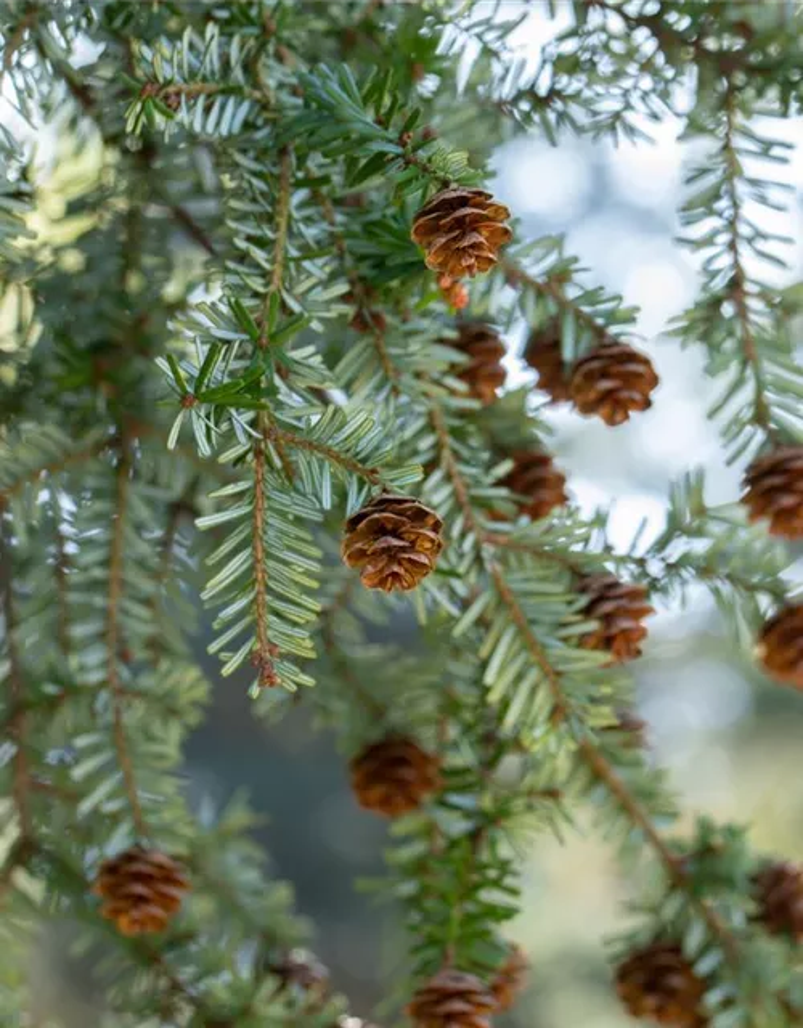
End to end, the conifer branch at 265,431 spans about 9.6 cm.
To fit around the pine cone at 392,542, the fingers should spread 1.8 cm.
